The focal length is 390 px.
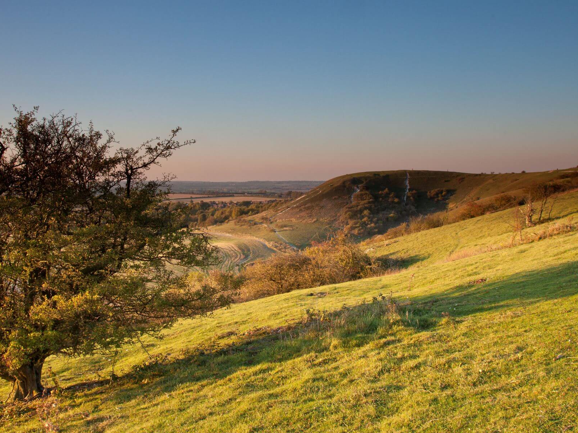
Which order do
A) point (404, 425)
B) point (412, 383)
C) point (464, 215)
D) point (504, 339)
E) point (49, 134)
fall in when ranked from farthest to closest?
point (464, 215) > point (49, 134) > point (504, 339) > point (412, 383) > point (404, 425)

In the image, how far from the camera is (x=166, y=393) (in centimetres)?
959

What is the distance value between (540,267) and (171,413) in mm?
14711

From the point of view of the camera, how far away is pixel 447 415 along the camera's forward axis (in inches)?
239

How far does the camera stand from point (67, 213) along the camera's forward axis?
421 inches

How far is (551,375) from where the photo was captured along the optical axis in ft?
22.3

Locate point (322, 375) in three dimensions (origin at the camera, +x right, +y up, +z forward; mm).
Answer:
(728, -3516, 8685)

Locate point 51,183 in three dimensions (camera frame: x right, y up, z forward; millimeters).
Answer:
(-6494, 909, 10423)

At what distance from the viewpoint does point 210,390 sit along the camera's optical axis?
911 centimetres

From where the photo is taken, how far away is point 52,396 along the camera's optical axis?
10514mm

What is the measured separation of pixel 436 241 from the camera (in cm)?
3612

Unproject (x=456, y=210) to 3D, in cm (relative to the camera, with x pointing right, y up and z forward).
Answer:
(2231, 73, 5359)

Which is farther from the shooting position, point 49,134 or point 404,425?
point 49,134

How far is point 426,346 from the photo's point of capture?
9.28m

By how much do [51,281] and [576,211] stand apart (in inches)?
1425

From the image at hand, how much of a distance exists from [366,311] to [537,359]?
5.84 meters

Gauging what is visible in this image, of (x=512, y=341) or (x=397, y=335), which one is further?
(x=397, y=335)

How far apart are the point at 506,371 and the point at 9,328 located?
434 inches

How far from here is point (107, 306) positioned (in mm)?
9999

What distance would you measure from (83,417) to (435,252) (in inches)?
1154

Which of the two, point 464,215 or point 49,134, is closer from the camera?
point 49,134

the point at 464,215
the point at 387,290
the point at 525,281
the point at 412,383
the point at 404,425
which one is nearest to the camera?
the point at 404,425

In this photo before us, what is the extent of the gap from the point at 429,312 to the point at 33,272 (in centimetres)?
1153
